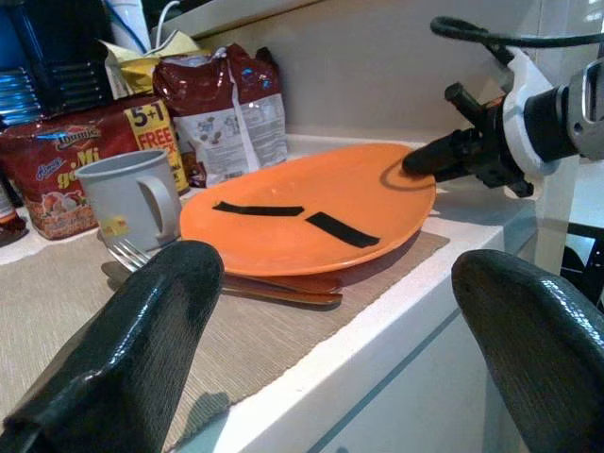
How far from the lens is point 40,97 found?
21.45 inches

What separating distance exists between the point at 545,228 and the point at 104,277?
1.337 feet

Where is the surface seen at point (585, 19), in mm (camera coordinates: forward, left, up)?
(295, -218, 163)

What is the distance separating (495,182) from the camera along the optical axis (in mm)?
290

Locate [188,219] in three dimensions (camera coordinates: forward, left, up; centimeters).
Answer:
(34.0, 10.3, 0.8)

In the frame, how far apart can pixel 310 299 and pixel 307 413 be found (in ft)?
0.235

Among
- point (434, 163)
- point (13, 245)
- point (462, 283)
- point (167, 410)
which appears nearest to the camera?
point (167, 410)

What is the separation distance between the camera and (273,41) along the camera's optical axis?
21.23 inches

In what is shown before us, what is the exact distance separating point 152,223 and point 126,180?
4.4 centimetres

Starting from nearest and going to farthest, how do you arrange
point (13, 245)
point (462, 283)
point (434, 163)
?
point (462, 283) → point (434, 163) → point (13, 245)

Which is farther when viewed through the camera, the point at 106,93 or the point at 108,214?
the point at 106,93

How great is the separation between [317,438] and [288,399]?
32mm

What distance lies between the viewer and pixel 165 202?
338 mm

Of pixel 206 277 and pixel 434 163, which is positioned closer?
pixel 206 277

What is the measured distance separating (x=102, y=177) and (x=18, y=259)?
159 mm

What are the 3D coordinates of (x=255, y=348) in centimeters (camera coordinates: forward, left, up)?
(21.1, 2.7, -6.7)

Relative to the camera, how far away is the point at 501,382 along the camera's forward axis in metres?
0.082

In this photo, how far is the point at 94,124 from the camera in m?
0.422

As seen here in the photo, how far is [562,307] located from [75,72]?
0.679 m

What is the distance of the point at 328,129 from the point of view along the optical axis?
52.3 centimetres

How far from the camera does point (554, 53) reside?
29.8 cm

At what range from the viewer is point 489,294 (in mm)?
85

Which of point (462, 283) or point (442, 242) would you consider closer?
point (462, 283)
